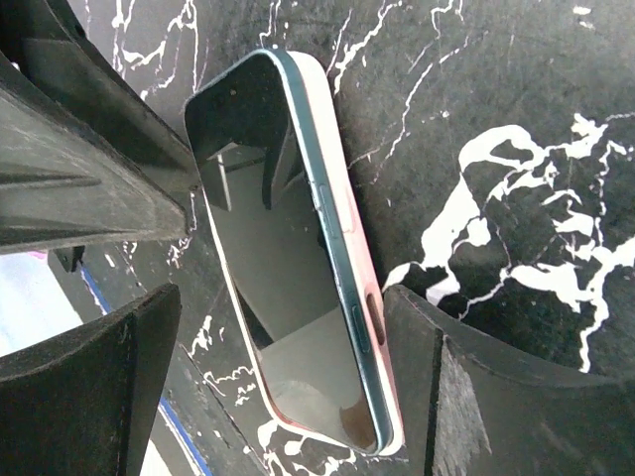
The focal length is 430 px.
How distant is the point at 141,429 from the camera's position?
112 mm

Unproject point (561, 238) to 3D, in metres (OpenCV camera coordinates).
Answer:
(0.064, 0.000, 0.115)

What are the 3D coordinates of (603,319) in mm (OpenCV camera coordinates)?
(74, 21, 113)

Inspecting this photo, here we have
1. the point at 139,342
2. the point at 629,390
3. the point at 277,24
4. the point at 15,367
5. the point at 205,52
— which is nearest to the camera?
the point at 629,390

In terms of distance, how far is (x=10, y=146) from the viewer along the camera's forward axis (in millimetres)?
135

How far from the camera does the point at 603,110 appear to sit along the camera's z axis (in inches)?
4.06

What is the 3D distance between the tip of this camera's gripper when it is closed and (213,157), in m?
0.062

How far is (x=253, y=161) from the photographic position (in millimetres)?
153

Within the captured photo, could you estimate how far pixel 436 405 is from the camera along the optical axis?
0.310 feet

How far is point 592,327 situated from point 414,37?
0.095 meters

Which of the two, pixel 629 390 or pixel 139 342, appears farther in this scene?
pixel 139 342

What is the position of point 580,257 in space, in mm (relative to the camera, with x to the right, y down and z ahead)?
(68, 5, 113)

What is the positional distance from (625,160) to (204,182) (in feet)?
0.468

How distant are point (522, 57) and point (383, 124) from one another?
44 millimetres

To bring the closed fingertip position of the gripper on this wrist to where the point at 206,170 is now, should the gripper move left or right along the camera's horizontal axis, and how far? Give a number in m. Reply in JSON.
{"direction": "left", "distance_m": 0.032}

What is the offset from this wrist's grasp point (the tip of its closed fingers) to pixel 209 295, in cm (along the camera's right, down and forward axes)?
(-4.5, 1.2, 8.3)

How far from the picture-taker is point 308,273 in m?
0.152

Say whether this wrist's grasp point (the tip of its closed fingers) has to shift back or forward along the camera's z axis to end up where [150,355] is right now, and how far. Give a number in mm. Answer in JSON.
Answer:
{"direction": "back", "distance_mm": 30}

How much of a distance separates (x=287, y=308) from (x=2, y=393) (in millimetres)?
113

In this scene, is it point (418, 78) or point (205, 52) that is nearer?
point (418, 78)

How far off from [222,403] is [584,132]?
22.6 centimetres

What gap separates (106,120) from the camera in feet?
0.590

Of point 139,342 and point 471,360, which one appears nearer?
point 471,360

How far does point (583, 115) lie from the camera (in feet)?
0.347

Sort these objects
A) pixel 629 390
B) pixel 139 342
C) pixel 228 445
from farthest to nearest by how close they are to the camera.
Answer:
1. pixel 228 445
2. pixel 139 342
3. pixel 629 390

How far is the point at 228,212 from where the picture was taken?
0.572 feet

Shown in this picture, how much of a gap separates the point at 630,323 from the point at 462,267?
4.4 cm
